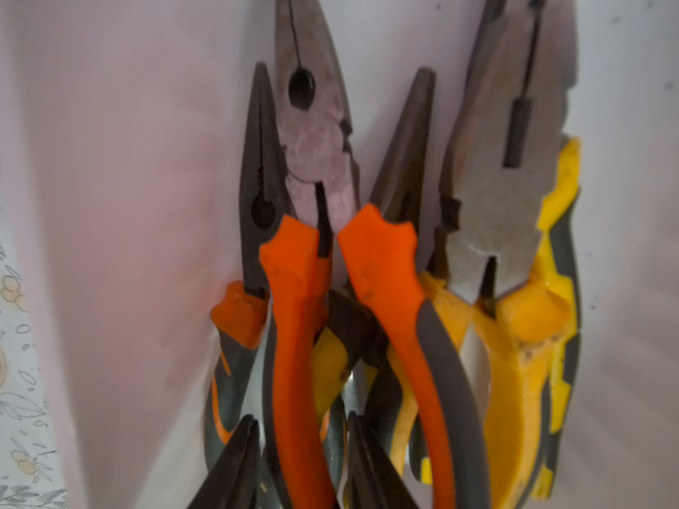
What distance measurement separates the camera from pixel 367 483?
6.6 centimetres

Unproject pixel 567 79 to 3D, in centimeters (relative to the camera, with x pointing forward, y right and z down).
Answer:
(7.4, 5.3, -3.8)

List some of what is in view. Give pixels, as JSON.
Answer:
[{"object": "orange-collared needle-nose", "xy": [261, 176]}]

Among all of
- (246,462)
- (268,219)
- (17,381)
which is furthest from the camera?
(17,381)

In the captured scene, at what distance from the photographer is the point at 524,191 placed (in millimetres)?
75

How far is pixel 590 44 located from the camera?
0.09m

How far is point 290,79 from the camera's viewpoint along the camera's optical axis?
0.245 feet

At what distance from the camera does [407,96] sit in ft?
0.30

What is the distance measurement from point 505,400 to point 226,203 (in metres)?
0.11

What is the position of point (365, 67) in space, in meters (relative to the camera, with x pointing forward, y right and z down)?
(0.090, 0.007, -0.053)

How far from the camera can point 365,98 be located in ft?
0.30

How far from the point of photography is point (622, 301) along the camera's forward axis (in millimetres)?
107

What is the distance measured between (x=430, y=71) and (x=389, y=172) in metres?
0.03

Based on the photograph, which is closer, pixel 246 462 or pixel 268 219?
pixel 246 462

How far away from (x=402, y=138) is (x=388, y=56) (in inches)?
0.99

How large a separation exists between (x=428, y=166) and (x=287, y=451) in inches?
3.47

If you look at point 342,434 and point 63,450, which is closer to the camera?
point 342,434

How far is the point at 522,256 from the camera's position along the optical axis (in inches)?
3.01
